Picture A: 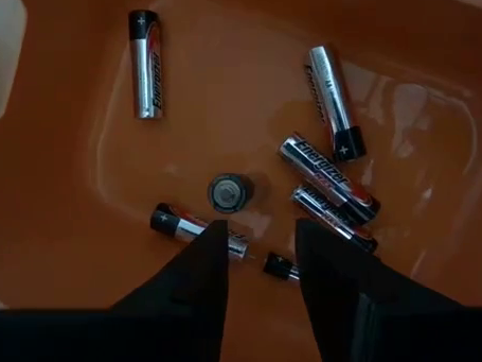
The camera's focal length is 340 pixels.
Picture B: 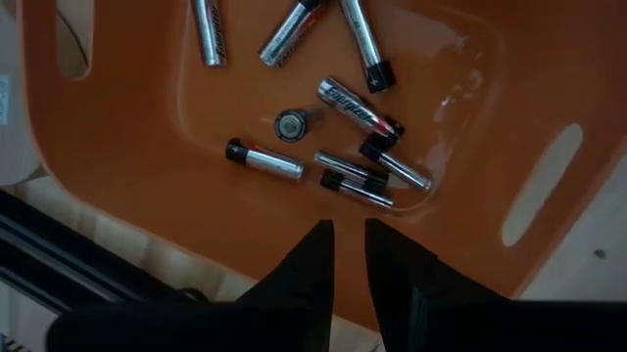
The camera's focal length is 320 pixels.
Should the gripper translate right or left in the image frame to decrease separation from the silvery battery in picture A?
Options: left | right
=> right
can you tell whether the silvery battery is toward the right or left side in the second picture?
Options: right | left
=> left
